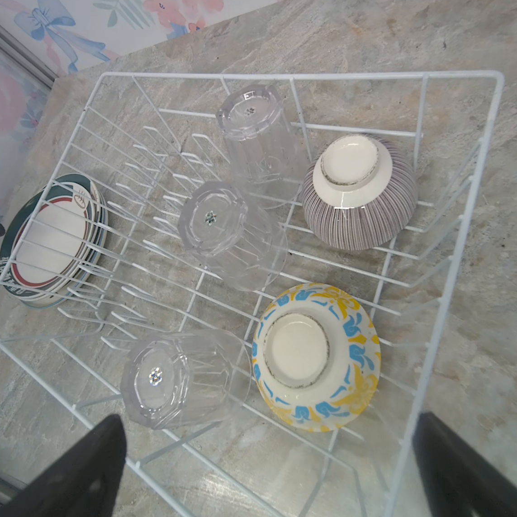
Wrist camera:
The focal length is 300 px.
On which side of the gripper's jaws does the dish rack located at 243,469 appear in the photo, left or right? Answer: Left.
The gripper stays where it is. In which sideways direction in the picture should the floral bowl located at 315,347 be moved to line up with it? Answer: Left.
The dish rack located at 243,469 remains still. In the picture, must the floral bowl located at 315,347 travel down or up to get to it? Answer: Down.
